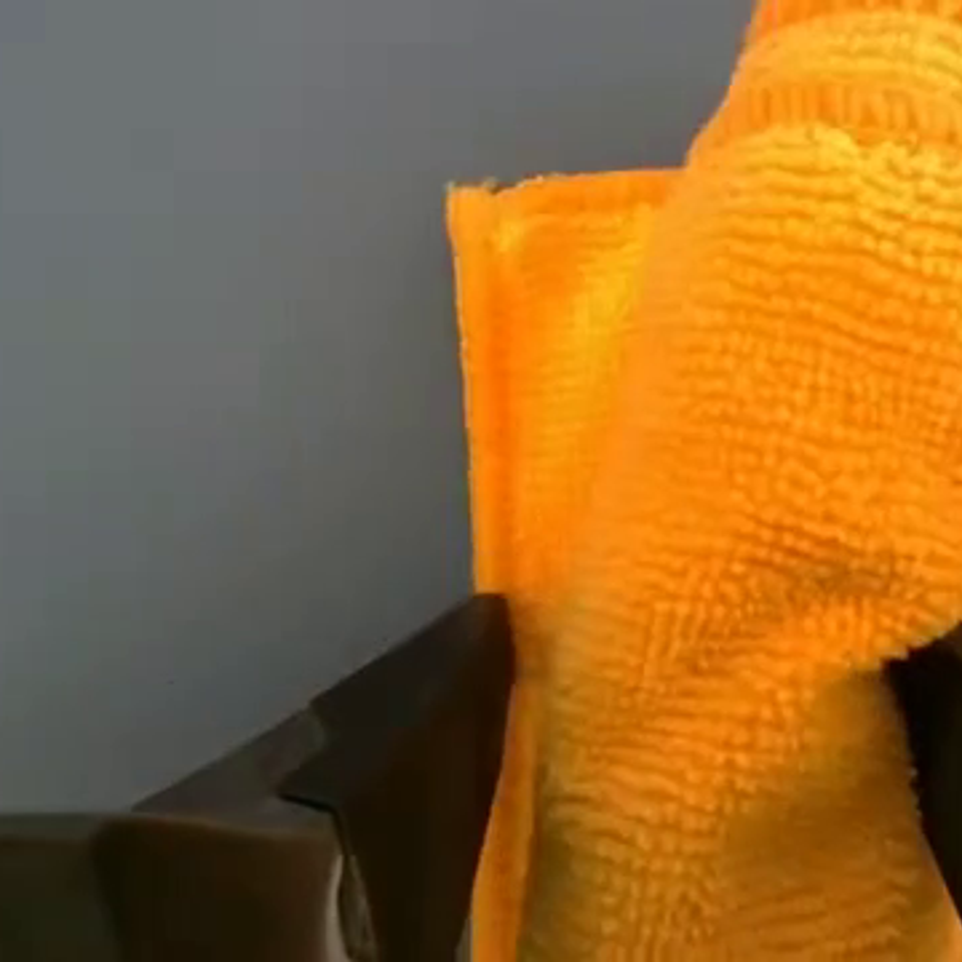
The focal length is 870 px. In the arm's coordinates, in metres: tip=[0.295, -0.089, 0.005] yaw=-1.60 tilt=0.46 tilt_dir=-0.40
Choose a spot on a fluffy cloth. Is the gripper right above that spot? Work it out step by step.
Fluffy cloth: pixel (869, 482)
Going straight down, the gripper lands at: (689, 639)
Gap right in the image ≈ 0.010 m
Gap up in the image ≈ 0.017 m
Image right, in the arm's axes = (cos(yaw), sin(yaw)) = (cos(-1.60), sin(-1.60)) = (-0.029, -1.000)
Image up, in the arm's axes = (-sin(yaw), cos(yaw)) = (1.000, -0.029)
Move = gap right × image right + gap up × image up = 0.010 × (-0.029, -1.000) + 0.017 × (1.000, -0.029) = (0.017, -0.010) m
Target = tip + move = (0.295, -0.089) + (0.017, -0.010) = (0.312, -0.099) m
Length of the move = √(0.017² + (-0.010)²) = 0.01972 m
Lined up (within 0.02 m)? 0.01972 < 0.02, so yes
